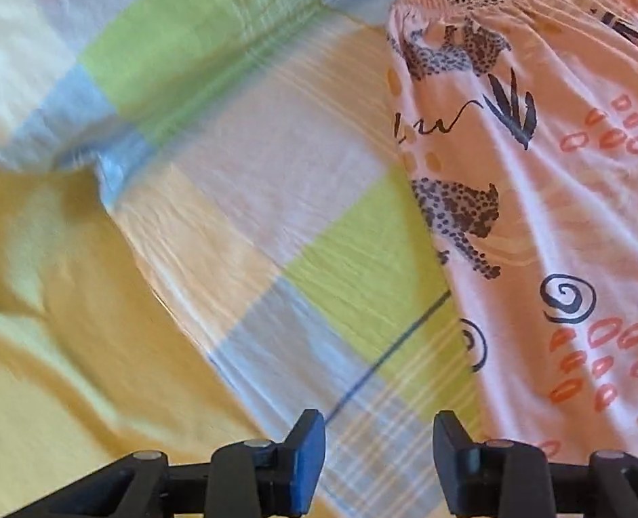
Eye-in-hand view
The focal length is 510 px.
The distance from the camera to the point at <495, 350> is 24 cm.
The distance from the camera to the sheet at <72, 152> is 28 cm.
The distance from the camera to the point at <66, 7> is 21 cm.
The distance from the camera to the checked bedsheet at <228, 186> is 31 cm.
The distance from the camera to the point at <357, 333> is 26 cm.
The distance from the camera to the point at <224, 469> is 9 cm.
